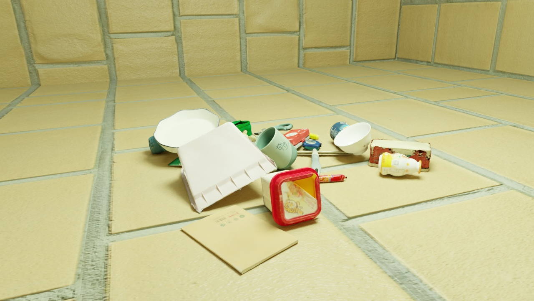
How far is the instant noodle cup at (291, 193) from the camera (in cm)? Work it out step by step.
Opposite edges: (262, 195), (320, 195)
Physical size ~ 13.0 cm
Apparent size = 320 - 262 = 58 px
Focal length ~ 380 px
Distance from the camera = focal length * physical size / apparent size = 380 * 13.0 / 58 = 85.2 cm
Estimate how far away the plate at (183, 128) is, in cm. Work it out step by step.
Opposite edges: (151, 151), (211, 112)
Physical size ~ 22.5 cm
Apparent size = sqrt((211 - 151)**2 + (151 - 112)**2) = 72 px
Distance from the camera = focal length * physical size / apparent size = 380 * 22.5 / 72 = 118.8 cm
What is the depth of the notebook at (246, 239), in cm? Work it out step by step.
Opposite edges: (181, 228), (297, 242)
Physical size ~ 23.8 cm
Apparent size = sqrt((297 - 181)**2 + (242 - 228)**2) = 117 px
Distance from the camera = focal length * physical size / apparent size = 380 * 23.8 / 117 = 77.3 cm
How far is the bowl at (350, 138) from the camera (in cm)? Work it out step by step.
Opposite edges: (333, 139), (371, 139)
Physical size ~ 11.4 cm
Apparent size = 371 - 333 = 38 px
Distance from the camera = focal length * physical size / apparent size = 380 * 11.4 / 38 = 114.0 cm
